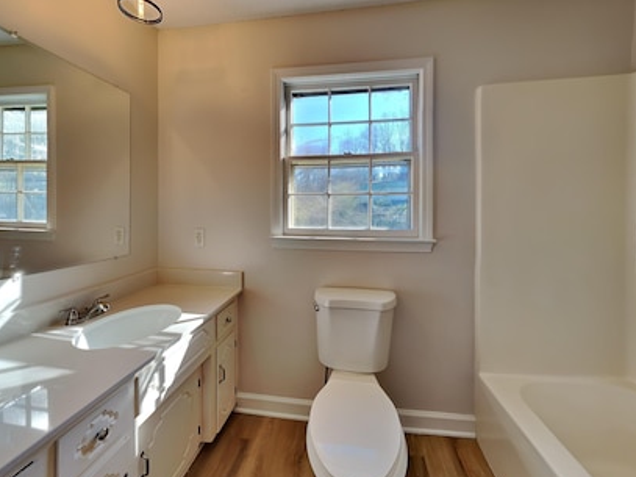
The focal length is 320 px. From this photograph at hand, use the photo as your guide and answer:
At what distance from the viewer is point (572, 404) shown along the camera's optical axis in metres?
1.53

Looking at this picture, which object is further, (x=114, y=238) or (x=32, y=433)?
(x=114, y=238)

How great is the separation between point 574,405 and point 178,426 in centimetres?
179

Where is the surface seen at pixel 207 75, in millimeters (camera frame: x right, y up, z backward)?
(-667, 983, -1909)

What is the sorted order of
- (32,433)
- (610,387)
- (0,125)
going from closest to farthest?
(32,433), (0,125), (610,387)

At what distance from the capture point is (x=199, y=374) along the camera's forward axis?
1539mm

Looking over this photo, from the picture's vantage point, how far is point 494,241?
1664 mm

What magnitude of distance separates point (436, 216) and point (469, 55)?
0.87 meters

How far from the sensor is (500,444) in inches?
57.4

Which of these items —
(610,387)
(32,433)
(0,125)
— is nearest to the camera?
(32,433)

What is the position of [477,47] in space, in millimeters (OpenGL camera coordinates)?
(849, 1019, -1681)

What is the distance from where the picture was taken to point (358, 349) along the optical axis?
1.67 meters

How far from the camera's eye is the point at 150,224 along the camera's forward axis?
195 centimetres

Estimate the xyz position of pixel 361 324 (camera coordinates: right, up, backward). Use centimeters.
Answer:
(23, -44, -167)

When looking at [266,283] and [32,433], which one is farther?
[266,283]

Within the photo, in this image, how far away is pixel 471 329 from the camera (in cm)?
177

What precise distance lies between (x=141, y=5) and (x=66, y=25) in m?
0.36

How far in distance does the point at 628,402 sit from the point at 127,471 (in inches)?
80.9

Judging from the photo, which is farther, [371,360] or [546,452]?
[371,360]

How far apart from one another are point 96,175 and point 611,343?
8.70 feet

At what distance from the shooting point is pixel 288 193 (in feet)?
6.42

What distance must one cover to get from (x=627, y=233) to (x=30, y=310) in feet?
8.65

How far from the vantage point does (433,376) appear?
71.5 inches
